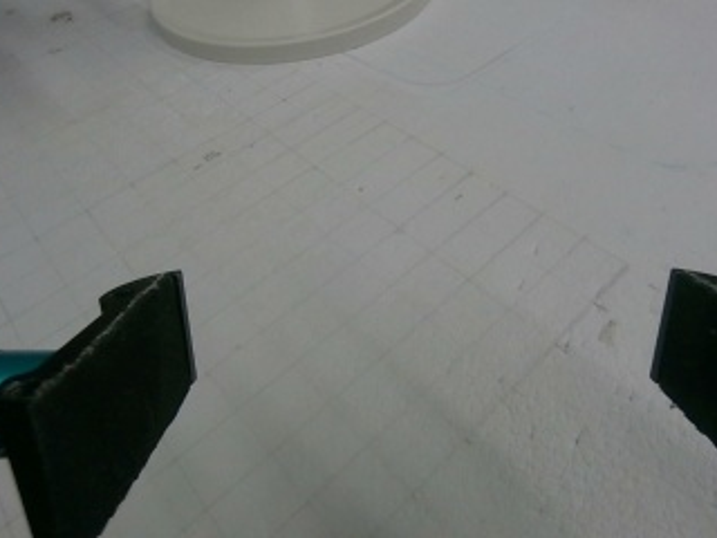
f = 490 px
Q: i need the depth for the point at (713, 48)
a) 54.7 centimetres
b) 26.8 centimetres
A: b
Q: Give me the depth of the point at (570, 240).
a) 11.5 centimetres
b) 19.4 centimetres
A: b
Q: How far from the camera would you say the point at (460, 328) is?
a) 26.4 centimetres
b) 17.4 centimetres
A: b
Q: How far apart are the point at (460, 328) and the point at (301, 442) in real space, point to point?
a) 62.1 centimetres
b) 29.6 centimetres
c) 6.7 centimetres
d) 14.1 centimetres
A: c
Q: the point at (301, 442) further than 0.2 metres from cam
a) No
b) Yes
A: a
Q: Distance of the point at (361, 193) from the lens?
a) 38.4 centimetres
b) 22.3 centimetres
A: b
